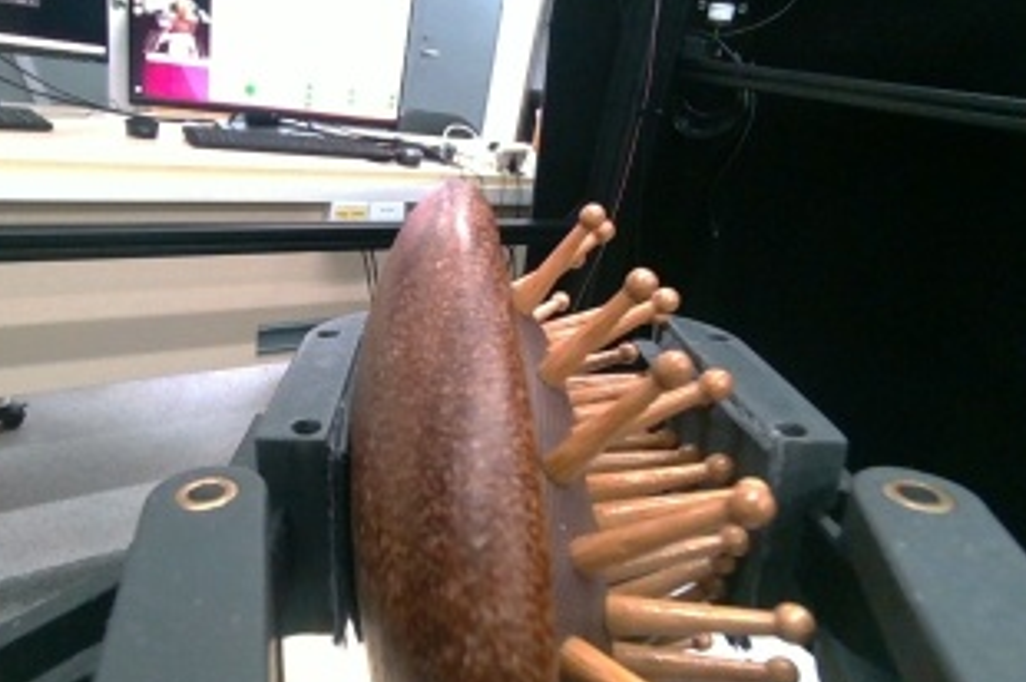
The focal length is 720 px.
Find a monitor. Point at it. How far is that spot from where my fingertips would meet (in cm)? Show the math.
Where the fingertips would meet: pixel (502, 379), depth ≈ 11.4 cm
Monitor: pixel (266, 38), depth ≈ 156.0 cm
Forward = object depth - fingertip depth = 156.0 - 11.4 = 144.6 cm
Right of the fingertips ≈ -39.2 cm
Down from the fingertips ≈ -64.8 cm
Straight-line distance = √(forward² + right² + down²) = √(144.6² + (-39.2)² + (-64.8)²) = 163.2 cm
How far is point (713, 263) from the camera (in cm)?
143.8
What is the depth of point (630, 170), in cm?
133.8
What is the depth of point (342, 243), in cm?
111.7
